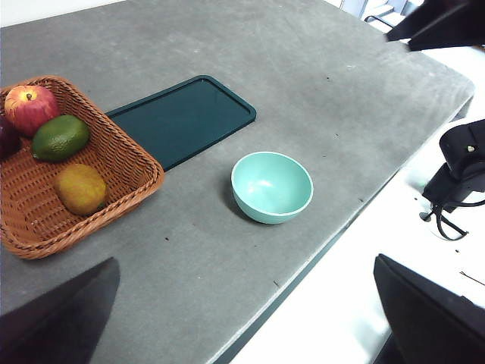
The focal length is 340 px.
[INFO] sideways alignment to the green fruit at 61,136: Left by 25.9 cm
[INFO] TCP lateral offset to the orange-brown fruit at 80,189: Left by 20.9 cm
[INFO] jaw tip to the brown wicker basket at 114,162 distance: 43.1 cm
